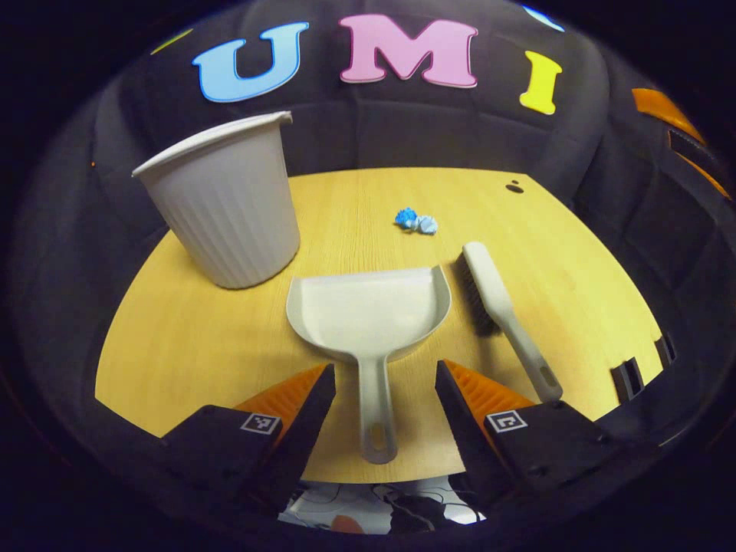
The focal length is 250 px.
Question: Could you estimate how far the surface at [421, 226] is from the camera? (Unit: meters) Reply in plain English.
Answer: Looking through the camera, the surface at [421, 226] is about 0.366 meters away.

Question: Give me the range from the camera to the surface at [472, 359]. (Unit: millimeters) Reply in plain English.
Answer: The distance between the lens and the surface at [472, 359] is 224 millimeters.

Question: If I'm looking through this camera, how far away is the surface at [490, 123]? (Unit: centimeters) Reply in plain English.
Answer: The camera sees the surface at [490, 123] at a depth of 45.0 centimeters.

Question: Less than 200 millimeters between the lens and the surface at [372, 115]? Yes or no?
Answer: No

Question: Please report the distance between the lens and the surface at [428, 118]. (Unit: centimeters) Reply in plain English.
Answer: Measured from the camera, the surface at [428, 118] is 45.0 centimeters away.

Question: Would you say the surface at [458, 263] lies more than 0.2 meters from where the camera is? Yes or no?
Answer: Yes

